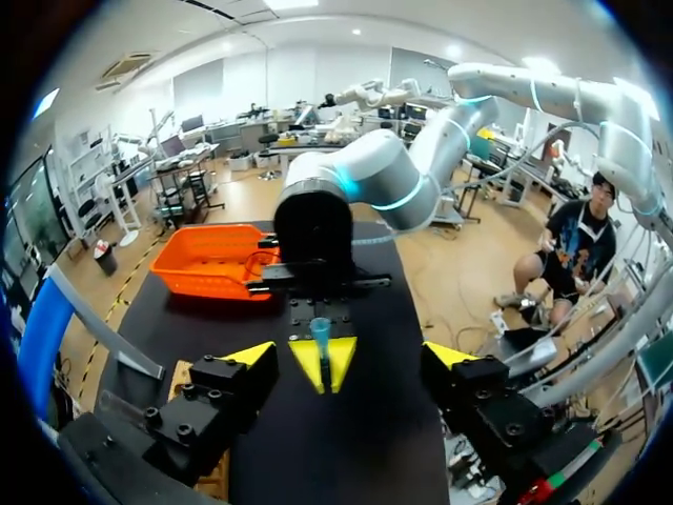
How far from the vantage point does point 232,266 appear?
0.484 meters

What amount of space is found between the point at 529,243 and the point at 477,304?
1.601 m

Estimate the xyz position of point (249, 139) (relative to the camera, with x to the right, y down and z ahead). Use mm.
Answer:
(-1693, -2143, 3155)

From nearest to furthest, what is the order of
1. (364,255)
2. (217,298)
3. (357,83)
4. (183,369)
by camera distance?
(183,369) → (217,298) → (364,255) → (357,83)

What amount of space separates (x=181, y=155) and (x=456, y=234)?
8.916 ft

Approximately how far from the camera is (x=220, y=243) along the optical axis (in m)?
0.472

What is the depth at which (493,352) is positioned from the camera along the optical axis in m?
0.819

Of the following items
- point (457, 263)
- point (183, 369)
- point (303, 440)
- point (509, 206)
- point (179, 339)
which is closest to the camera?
point (183, 369)

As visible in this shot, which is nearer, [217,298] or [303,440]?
[303,440]

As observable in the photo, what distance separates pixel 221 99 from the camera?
3.477 metres

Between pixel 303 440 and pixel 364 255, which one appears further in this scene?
pixel 364 255

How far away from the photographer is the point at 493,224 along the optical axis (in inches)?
91.23

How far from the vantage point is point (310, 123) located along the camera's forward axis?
1.975 metres

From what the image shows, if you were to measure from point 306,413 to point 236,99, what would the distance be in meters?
5.694

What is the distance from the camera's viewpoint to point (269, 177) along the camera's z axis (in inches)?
111.66

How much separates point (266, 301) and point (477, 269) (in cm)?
180.4

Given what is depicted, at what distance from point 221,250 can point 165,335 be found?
0.246 meters

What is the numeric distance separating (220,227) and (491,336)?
156.8cm

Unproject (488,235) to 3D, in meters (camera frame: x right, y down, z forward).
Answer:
(1.558, -0.315, 2.117)

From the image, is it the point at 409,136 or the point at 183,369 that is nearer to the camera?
the point at 183,369

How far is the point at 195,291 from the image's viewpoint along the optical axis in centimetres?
39.7

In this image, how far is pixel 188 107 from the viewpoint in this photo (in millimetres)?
3390

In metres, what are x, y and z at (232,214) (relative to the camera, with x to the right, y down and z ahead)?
(-1.218, -0.524, 2.106)
